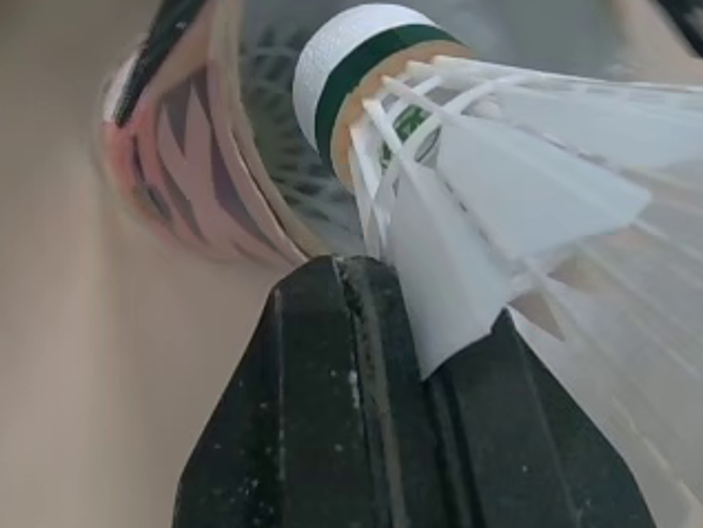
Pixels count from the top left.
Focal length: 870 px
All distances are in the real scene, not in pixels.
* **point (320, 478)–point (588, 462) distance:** 2 cm
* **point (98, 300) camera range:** 23 cm
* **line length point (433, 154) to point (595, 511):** 4 cm
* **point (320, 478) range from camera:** 6 cm
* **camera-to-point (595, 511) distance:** 6 cm
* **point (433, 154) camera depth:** 9 cm
